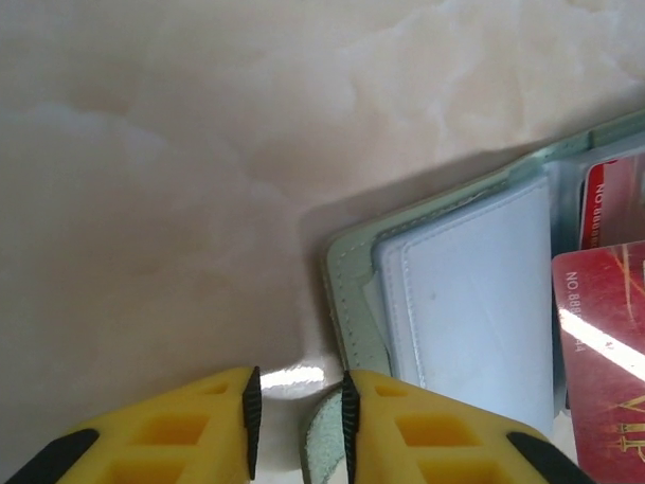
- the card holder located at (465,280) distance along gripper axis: 21 millimetres
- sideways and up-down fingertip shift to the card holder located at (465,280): 41 millimetres right; 16 millimetres up
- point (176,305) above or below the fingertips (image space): above
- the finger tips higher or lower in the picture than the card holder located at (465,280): lower
